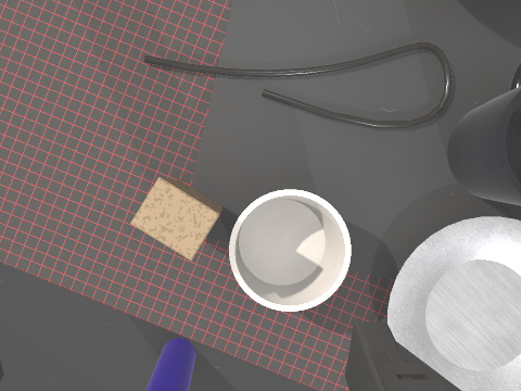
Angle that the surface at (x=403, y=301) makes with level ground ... 18°
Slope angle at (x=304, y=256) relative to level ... 0°
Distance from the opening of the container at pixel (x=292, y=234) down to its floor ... 1.7 inches
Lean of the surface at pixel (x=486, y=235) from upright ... 71°
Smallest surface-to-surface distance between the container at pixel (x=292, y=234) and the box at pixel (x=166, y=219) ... 0.4 inches
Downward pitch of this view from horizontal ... 86°
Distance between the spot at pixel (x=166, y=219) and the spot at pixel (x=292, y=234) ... 4.7 inches
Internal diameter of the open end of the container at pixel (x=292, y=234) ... 2.6 inches
